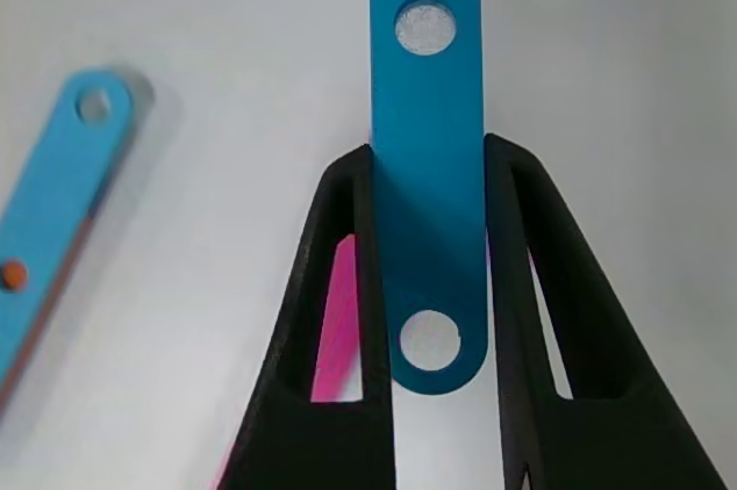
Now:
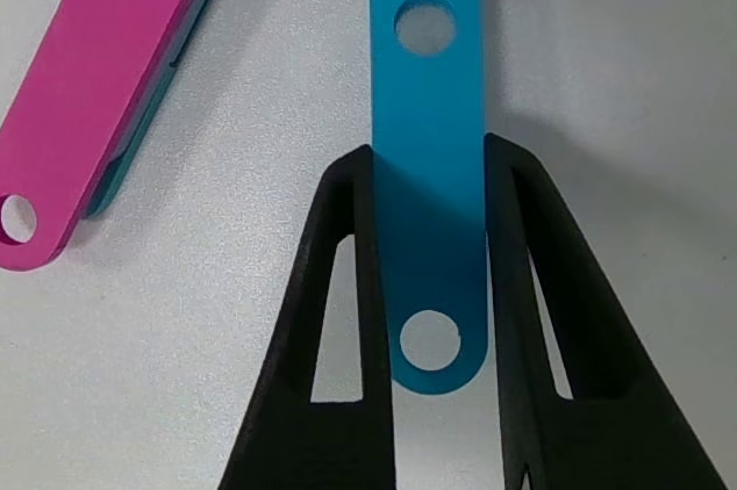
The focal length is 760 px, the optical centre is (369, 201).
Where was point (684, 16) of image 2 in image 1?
[673, 355]
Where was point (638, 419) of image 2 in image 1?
on the gripper
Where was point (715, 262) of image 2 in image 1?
out of view
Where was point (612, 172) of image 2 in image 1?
hidden
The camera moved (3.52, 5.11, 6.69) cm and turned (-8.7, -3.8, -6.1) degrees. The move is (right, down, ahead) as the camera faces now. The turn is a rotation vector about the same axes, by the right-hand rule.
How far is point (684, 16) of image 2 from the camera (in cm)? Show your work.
In image 1: (673, 355)
Lens distortion: small
Corrected for the turn = (673, 355) rotated by (8.7, 3.8, 6.1) degrees = (713, 274)
Disparity in y = 274 − 16 = 258 px
Pixels from centre = 274 − 201 = 73 px
Depth = (focal length × move down − pixels from centre × move ahead) / disparity = (760 × 5.11 − 73 × 6.69) / 258 = (3883.6 − 488.37) / 258 = 3395.23 / 258 = 13.2 cm
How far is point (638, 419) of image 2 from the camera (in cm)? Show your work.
In image 1: it moves with the camera, so can't triangulate
Depth by eye ≈ 8.2 cm
